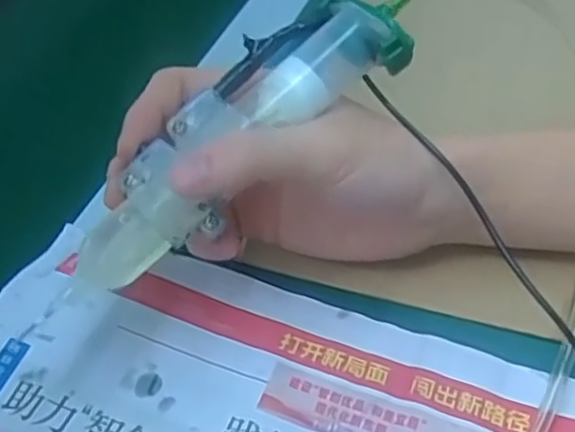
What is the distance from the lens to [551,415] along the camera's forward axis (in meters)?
0.298

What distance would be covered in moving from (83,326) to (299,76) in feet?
0.490

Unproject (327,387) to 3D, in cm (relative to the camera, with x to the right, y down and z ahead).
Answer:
(1.7, 7.2, 30.9)

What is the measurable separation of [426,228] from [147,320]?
5.19 inches

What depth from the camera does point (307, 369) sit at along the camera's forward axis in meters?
0.315

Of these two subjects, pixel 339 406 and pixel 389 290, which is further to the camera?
pixel 389 290

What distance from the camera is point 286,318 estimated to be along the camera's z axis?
33.3cm

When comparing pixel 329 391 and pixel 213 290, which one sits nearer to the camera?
pixel 329 391

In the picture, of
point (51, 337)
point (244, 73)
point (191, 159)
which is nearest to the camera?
point (191, 159)

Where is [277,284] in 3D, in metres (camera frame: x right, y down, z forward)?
(-0.005, 0.032, 0.345)

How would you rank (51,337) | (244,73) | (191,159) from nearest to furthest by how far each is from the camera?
(191,159) < (244,73) < (51,337)

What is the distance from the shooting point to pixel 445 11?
37.19 inches

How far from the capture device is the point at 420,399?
303 mm

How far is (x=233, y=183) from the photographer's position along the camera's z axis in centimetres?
26.5

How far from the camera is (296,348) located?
0.322 metres

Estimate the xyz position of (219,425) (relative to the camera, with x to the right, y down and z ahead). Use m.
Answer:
(-0.028, 0.086, 0.299)

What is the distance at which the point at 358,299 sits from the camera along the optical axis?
13.31 inches

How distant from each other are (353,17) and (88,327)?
17.8 cm

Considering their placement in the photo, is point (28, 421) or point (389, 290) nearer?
point (28, 421)

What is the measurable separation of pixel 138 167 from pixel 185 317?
0.083 meters

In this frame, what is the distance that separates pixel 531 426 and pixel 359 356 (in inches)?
2.92

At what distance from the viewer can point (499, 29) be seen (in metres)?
0.948

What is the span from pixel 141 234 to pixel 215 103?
0.060 metres
